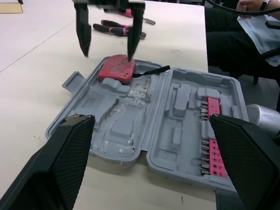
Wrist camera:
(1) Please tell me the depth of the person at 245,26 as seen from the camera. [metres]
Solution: 0.877
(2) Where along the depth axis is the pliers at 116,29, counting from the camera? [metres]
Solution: 0.451
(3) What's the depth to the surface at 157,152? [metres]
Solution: 0.202
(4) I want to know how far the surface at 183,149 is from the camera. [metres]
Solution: 0.209
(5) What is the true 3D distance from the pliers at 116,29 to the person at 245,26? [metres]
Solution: 0.774
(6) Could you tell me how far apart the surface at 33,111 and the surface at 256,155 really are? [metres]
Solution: 0.280
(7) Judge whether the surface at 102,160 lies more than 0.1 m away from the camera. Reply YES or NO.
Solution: YES
